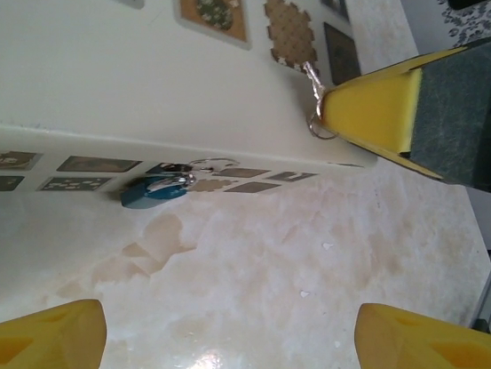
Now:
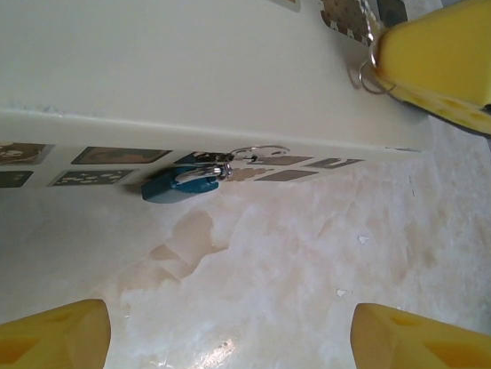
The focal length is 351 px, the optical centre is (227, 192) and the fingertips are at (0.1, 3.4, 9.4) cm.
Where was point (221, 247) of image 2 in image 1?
[189, 247]
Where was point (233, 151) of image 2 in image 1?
[191, 162]
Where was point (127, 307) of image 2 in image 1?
[100, 296]
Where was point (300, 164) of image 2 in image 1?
[261, 177]
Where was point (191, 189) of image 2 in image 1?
[161, 196]
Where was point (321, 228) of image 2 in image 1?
[286, 234]
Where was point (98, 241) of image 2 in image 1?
[77, 238]
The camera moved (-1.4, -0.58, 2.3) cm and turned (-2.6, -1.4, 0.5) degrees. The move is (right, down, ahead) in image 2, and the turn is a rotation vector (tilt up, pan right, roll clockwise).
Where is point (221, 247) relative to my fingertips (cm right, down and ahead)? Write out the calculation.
Match in image 1: (189, 247)
Lens distortion: small
Corrected for the turn = (189, 247) rotated by (2.6, 1.4, -0.5) degrees = (198, 231)
Disparity in x = 198 − 221 = -23 px
Pixels from centre = 198 − 227 = -29 px
Depth = (focal length × move right − pixels from centre × move ahead) / disparity = (351 × (-1.4) − (-29) × 2.3) / (-23) = (-491.4 − (-66.7)) / (-23) = -424.7 / (-23) = 18.5 cm
Right of the camera = (x − centre x) × depth / focal length = (221 − 227) × 18.5 / 351 = -0.3 cm
Down from the camera = (y − centre y) × depth / focal length = (247 − 192) × 18.5 / 351 = 2.9 cm
From the fingertips = (right, down, depth) − fingertips = (-0.3, 2.9, 18.5) − (0.1, 3.4, 9.4) = (-0.4, -0.5, 9.1) cm
Between the fingers? no
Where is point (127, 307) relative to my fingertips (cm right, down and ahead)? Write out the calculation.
Match in image 1: (100, 296)
Lens distortion: small
Corrected for the turn = (100, 296) rotated by (2.6, 1.4, -0.5) degrees = (112, 279)
Disparity in y = 279 − 307 = -28 px
Pixels from centre = 279 − 192 = 87 px
Depth = (focal length × move down − pixels from centre × move ahead) / disparity = (351 × (-0.58) − 87 × 2.3) / (-28) = (-203.58 − 200.1) / (-28) = -403.68 / (-28) = 14.4 cm
Right of the camera = (x − centre x) × depth / focal length = (127 − 227) × 14.4 / 351 = -4.1 cm
Down from the camera = (y − centre y) × depth / focal length = (307 − 192) × 14.4 / 351 = 4.7 cm
From the fingertips = (right, down, depth) − fingertips = (-4.1, 4.7, 14.4) − (0.1, 3.4, 9.4) = (-4.2, 1.3, 5.0) cm
Between the fingers? no
